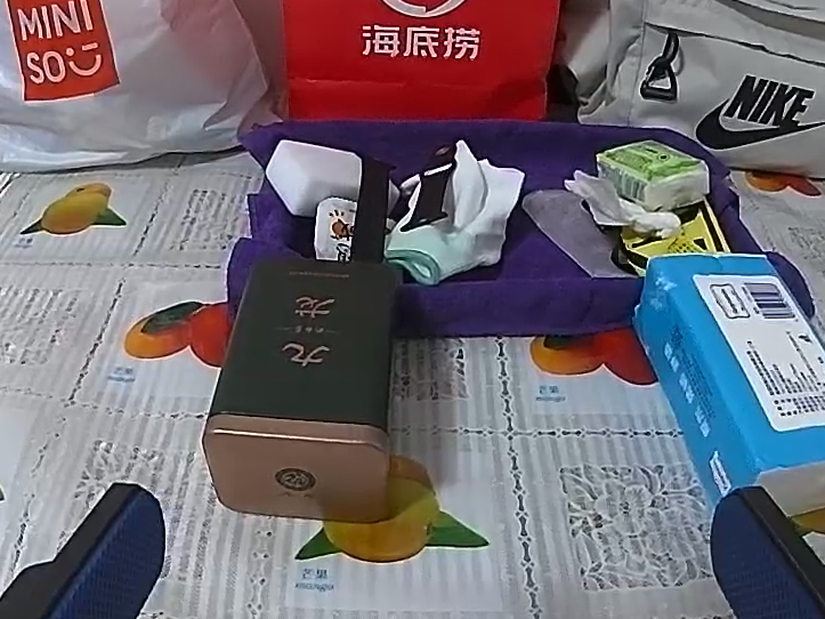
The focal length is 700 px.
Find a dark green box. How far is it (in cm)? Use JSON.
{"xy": [308, 384], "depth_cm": 30.2}
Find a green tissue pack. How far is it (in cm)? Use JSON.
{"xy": [653, 173], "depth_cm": 45.5}
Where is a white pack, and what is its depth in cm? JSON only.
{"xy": [308, 173], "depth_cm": 44.1}
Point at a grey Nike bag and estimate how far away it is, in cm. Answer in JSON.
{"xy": [736, 70], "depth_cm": 55.7}
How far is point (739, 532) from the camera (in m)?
0.10
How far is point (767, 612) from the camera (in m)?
0.09
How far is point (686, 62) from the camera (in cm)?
56.2
